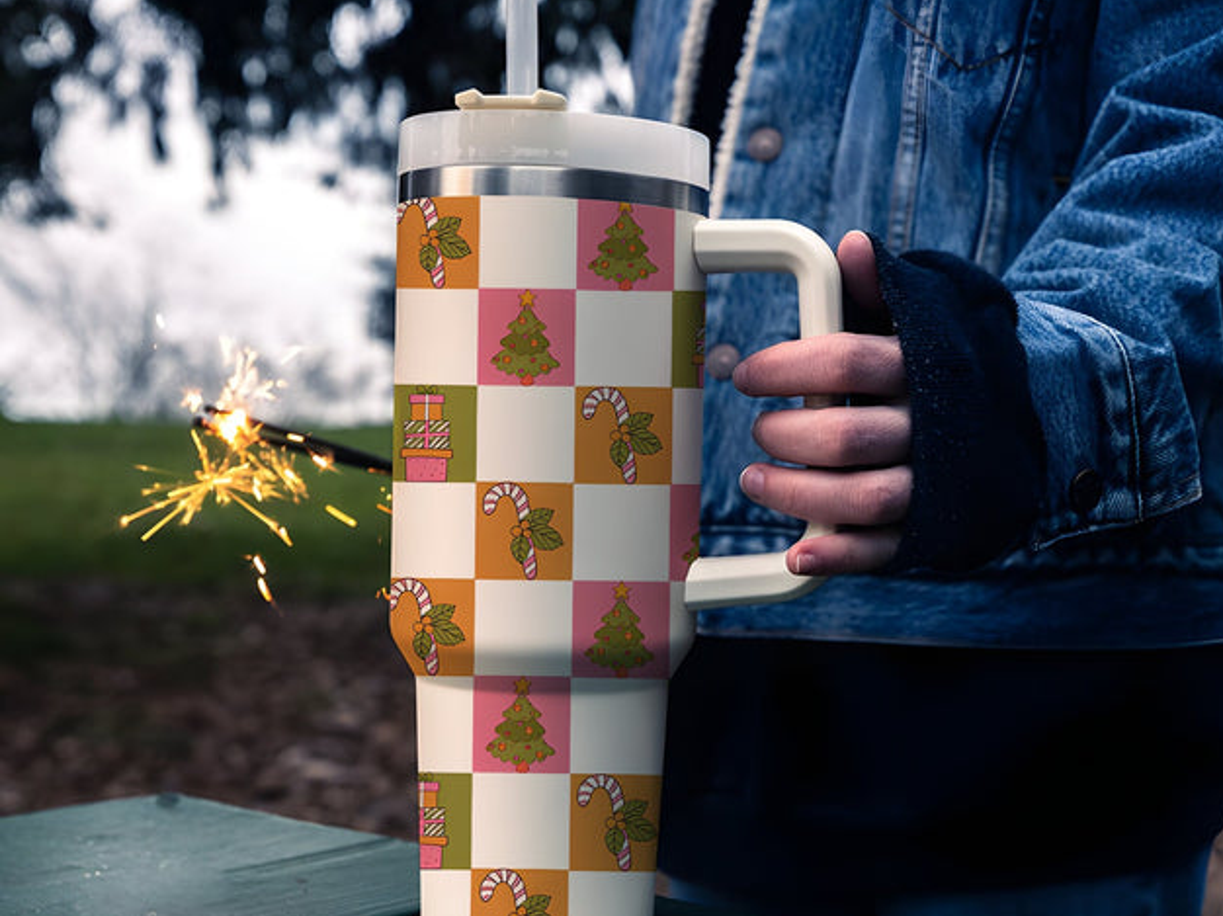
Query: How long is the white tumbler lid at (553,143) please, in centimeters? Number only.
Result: 9.9
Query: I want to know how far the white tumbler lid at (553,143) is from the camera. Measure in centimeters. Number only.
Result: 72.9
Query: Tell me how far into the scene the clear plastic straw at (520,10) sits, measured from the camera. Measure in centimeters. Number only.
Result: 74.2
